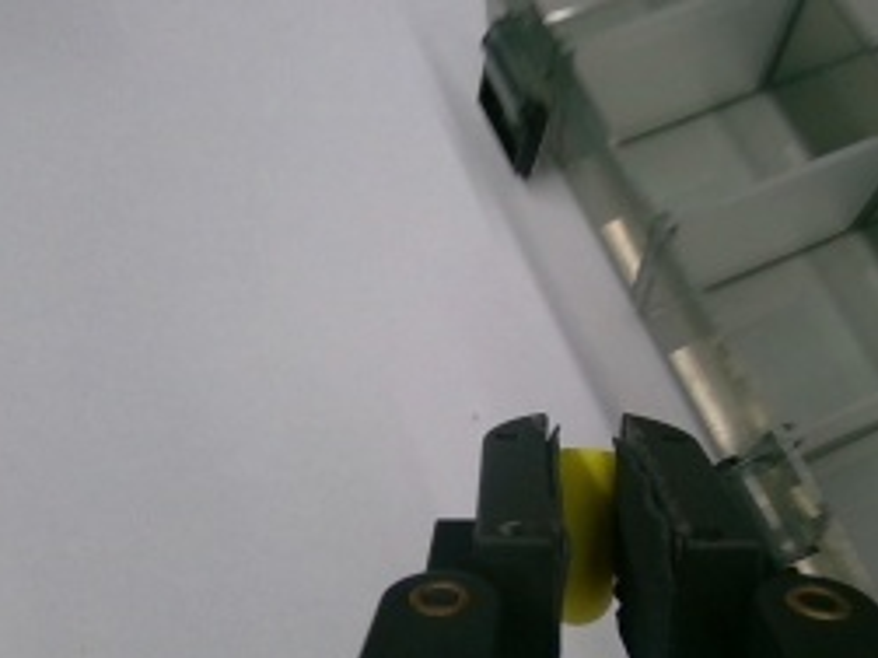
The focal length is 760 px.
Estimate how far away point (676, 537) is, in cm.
6.8
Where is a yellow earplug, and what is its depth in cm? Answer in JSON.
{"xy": [592, 589], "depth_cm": 8.9}
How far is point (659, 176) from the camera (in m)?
0.202
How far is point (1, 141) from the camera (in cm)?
21.4
